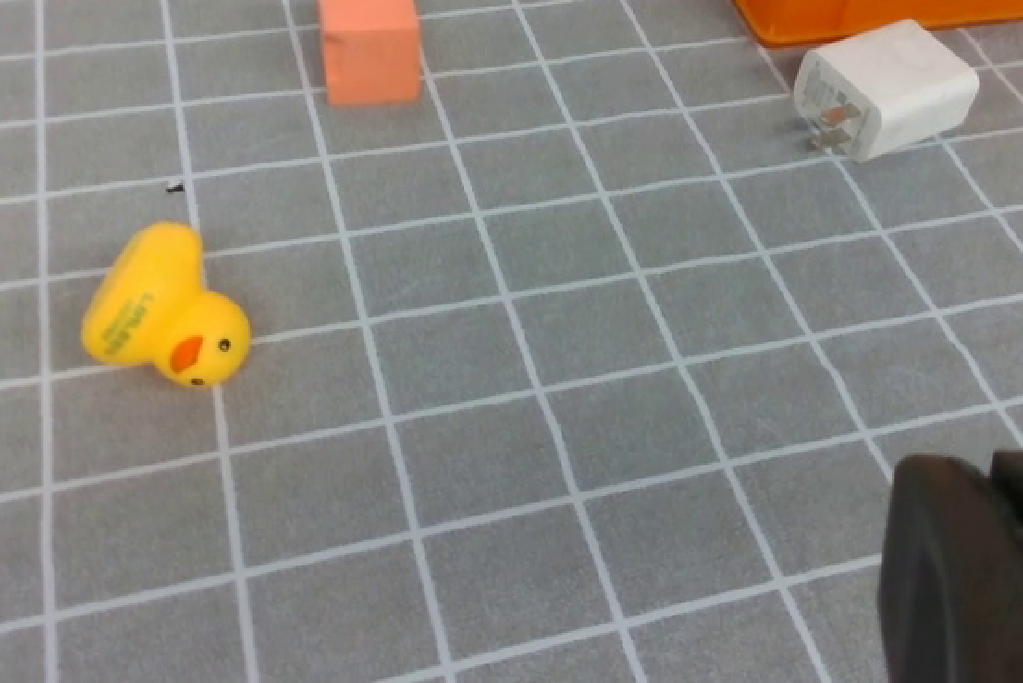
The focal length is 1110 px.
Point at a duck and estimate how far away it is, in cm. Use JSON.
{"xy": [150, 313], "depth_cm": 32.7}
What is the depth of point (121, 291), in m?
0.328
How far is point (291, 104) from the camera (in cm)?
44.5
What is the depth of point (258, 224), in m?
0.400
